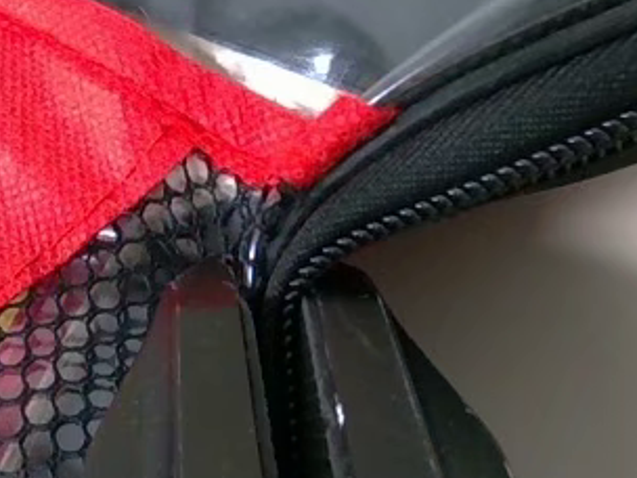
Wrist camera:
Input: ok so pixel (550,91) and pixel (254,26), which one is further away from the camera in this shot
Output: pixel (254,26)
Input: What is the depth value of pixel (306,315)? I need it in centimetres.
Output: 7.8 centimeters
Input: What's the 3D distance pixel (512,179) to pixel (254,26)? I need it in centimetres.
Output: 4.4 centimeters
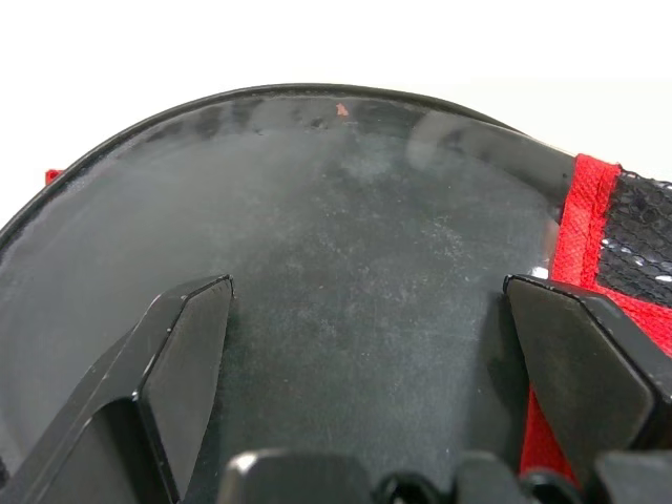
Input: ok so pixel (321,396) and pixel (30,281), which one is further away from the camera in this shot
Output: pixel (30,281)
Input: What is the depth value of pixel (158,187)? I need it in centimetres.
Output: 13.7 centimeters
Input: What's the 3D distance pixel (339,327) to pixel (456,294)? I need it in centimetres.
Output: 3.2 centimeters
